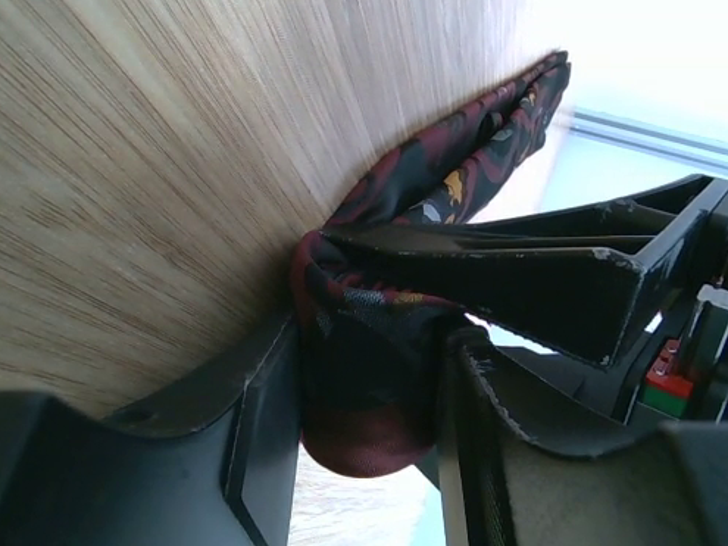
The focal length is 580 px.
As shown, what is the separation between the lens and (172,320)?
0.353 feet

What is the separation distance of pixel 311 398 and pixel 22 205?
7.5 centimetres

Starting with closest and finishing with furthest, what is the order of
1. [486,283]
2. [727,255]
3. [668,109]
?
1. [486,283]
2. [727,255]
3. [668,109]

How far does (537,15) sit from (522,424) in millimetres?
309

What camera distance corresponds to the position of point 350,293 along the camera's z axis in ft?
0.392

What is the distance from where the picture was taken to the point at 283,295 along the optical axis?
14.6 cm

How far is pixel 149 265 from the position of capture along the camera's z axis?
0.096m

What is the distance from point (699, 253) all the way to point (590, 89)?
0.689 meters

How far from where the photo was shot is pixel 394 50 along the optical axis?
0.157m

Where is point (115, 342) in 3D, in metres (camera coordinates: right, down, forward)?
(-0.041, 0.011, 0.095)

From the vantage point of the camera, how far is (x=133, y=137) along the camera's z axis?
83mm

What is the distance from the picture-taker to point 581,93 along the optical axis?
0.761m

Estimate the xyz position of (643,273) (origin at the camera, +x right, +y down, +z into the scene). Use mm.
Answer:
(49, 0, 99)

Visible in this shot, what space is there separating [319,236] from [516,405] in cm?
7.2

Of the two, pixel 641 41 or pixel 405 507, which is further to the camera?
pixel 641 41

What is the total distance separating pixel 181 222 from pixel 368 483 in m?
0.254

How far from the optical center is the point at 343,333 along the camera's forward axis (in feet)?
0.400

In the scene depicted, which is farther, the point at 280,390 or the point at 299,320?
the point at 299,320

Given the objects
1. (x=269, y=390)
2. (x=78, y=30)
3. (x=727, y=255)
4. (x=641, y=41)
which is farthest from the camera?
(x=641, y=41)

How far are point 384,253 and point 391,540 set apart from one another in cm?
43.1

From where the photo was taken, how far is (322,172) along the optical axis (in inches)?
5.63

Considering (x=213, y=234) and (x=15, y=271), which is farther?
(x=213, y=234)

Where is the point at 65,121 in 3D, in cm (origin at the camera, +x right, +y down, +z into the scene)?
(-3.8, -1.9, 7.2)
